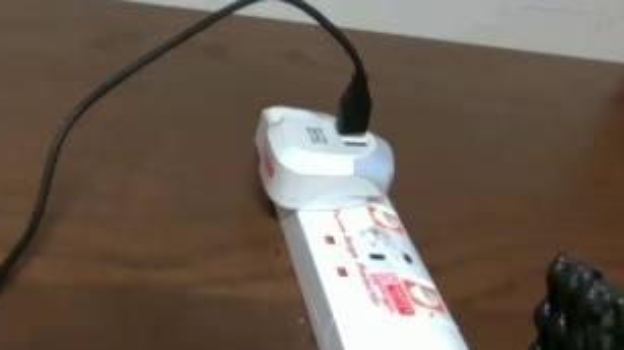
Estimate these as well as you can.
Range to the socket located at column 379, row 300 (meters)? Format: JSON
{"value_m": 0.312}
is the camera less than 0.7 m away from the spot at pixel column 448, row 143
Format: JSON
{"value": true}
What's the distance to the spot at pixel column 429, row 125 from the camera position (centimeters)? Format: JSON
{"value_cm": 52.4}
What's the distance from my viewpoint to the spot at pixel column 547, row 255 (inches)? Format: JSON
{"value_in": 16.8}
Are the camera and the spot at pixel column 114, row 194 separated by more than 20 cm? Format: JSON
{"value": true}
